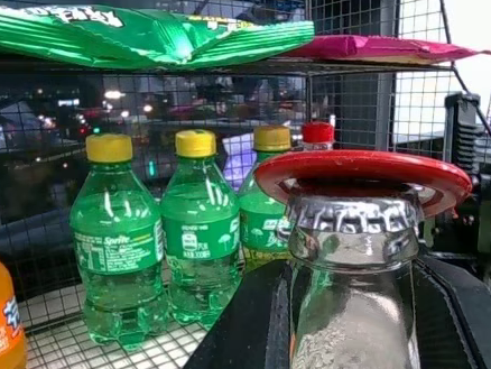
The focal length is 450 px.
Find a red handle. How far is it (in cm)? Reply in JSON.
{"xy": [361, 165], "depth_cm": 8.7}
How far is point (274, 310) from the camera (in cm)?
8.9
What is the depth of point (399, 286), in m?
0.096
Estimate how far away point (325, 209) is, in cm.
9.1
